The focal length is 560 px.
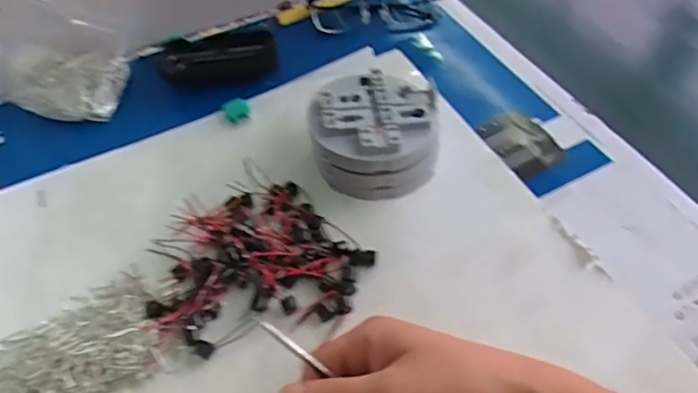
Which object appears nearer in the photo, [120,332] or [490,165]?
[120,332]

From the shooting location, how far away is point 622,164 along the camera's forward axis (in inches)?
18.33

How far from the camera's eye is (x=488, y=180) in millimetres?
460

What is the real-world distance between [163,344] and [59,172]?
0.20 m

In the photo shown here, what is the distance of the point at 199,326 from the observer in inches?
15.25

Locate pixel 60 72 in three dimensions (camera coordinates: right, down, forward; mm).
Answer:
(-271, -116, 527)

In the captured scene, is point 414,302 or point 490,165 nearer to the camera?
point 414,302

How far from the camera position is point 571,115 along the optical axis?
498 millimetres

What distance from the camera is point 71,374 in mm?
361

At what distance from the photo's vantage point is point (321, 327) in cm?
39.1

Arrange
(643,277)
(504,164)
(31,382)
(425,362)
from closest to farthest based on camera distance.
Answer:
(425,362)
(31,382)
(643,277)
(504,164)

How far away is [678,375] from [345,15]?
1.496ft

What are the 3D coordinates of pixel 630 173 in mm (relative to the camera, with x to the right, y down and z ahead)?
(232, -19, 462)

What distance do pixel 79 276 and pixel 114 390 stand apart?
102 mm

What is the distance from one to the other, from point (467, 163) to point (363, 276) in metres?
0.14

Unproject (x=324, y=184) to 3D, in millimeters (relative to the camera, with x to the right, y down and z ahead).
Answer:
(-20, -10, 466)

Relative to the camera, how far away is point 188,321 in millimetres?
388

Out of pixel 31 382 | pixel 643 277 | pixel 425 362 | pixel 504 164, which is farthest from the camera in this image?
pixel 504 164

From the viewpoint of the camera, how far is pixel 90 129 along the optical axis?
524 mm

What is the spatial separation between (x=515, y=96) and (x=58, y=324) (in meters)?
0.44

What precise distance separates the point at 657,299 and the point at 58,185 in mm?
473

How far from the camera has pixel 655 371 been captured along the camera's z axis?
0.36 metres
